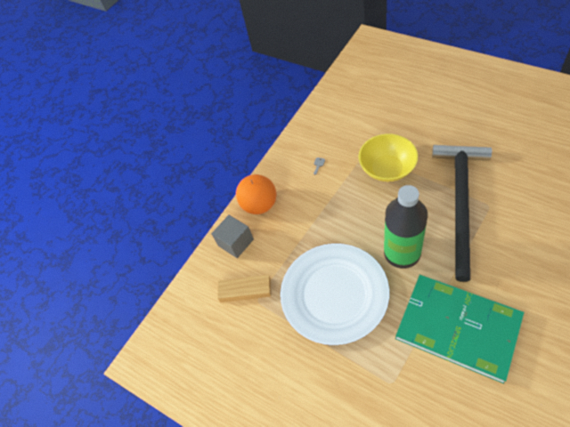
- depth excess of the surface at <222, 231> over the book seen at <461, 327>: 5.1 in
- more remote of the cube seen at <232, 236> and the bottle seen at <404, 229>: the cube
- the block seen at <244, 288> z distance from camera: 33.0 in
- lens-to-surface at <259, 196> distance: 35.0 in
